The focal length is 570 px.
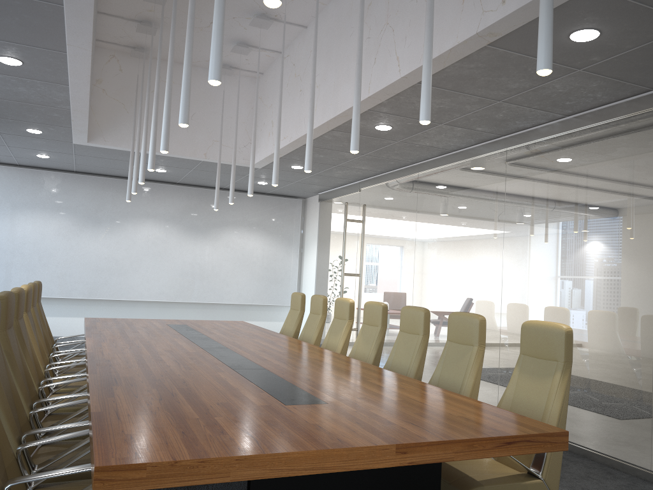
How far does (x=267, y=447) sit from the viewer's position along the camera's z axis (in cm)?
239

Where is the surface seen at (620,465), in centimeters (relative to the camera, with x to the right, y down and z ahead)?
(272, 204, 523)

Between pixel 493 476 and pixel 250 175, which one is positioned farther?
pixel 250 175

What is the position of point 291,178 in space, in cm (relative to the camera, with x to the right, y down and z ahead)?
(-68, -127, 1084)

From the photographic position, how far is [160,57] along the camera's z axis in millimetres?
5843

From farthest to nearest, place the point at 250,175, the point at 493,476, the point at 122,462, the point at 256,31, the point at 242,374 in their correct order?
the point at 256,31 > the point at 250,175 > the point at 242,374 > the point at 493,476 > the point at 122,462

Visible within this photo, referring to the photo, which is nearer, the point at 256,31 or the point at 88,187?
the point at 256,31

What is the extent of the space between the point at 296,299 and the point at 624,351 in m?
4.41

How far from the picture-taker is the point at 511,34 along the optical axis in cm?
420

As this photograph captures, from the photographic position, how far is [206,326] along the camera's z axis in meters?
7.68

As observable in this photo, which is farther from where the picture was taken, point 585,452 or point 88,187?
point 88,187

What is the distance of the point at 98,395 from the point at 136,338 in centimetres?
283

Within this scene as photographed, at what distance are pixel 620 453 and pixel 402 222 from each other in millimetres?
4797

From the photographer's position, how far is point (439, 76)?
513cm

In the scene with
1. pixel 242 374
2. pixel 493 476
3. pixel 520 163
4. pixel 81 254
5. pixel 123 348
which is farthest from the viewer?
pixel 81 254

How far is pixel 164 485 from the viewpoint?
2141 millimetres

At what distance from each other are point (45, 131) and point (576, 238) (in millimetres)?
7111

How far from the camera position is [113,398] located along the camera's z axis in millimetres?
3134

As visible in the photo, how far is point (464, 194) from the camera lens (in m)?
7.71

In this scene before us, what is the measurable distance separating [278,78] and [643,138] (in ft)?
17.1

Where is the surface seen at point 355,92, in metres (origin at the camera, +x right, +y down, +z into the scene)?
(0.23, -1.21, 4.48)

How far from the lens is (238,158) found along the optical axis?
31.3 ft

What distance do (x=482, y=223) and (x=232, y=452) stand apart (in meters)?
5.68
